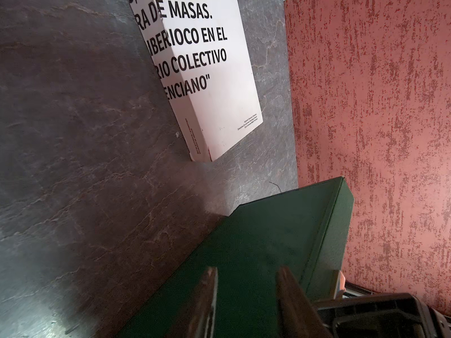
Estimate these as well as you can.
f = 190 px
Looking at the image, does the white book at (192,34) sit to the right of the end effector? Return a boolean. false
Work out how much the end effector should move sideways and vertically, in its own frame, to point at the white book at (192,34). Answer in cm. 6.5 to the left, 11.9 up
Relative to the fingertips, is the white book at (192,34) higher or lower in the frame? higher
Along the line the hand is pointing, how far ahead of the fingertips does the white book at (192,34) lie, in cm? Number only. 21.4
